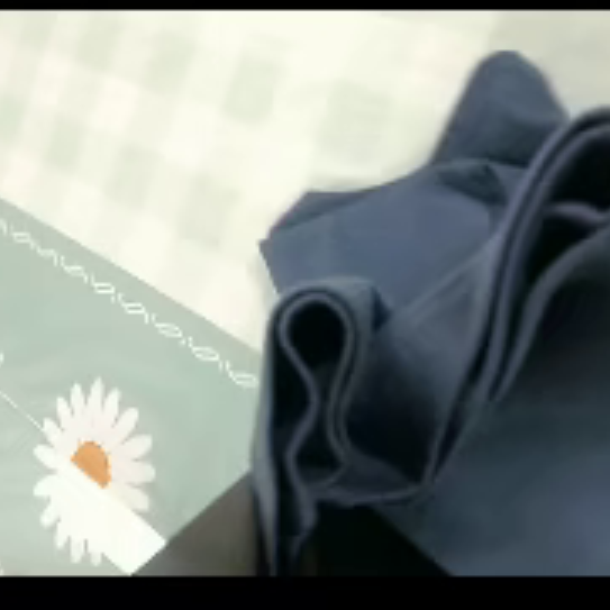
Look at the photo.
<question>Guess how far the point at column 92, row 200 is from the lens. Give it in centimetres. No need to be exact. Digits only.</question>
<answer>54</answer>
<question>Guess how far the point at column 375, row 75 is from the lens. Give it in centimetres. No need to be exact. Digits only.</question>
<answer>42</answer>
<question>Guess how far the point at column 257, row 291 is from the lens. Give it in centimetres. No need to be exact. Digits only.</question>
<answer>45</answer>
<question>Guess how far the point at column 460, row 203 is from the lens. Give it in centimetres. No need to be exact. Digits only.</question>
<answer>37</answer>
